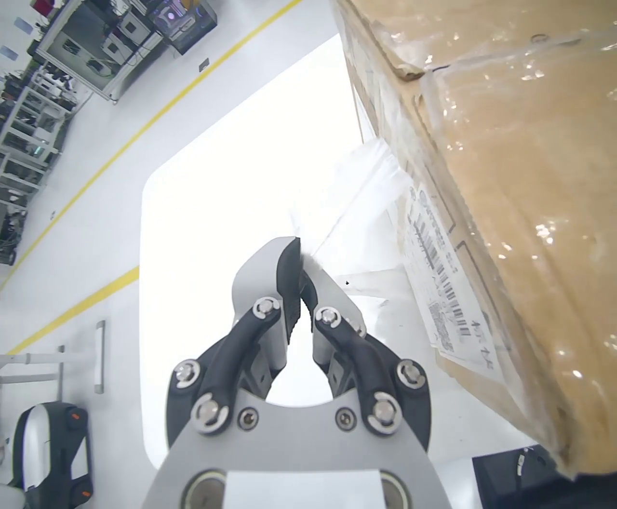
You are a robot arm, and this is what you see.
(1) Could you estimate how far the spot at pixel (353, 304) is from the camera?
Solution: 98 mm
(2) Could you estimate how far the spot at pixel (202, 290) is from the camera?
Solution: 374 mm
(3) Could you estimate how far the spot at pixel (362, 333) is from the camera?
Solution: 87 mm
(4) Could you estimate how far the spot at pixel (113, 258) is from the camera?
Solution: 1696 mm
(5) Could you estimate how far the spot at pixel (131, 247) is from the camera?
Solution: 1627 mm
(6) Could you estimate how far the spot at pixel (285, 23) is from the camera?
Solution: 1518 mm
